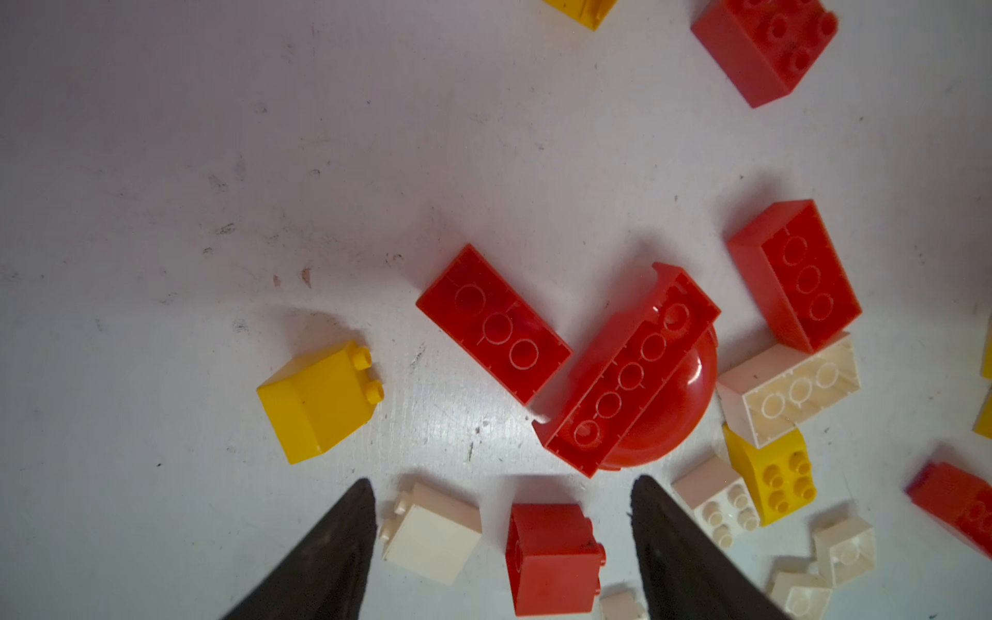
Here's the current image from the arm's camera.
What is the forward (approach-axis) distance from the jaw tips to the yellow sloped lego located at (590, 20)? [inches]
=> 4.7 in forward.
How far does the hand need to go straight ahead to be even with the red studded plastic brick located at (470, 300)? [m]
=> Around 0.065 m to go.
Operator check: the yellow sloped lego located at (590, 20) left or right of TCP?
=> The answer is right.
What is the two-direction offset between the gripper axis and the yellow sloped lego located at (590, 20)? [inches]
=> You'd move 1.6 in right and 4.8 in up.
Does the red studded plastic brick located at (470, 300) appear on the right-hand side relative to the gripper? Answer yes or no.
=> no
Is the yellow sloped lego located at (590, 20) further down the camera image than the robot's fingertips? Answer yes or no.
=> No.
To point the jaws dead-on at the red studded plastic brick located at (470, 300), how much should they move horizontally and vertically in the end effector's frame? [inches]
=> Shift 0.4 in left and 1.0 in up.
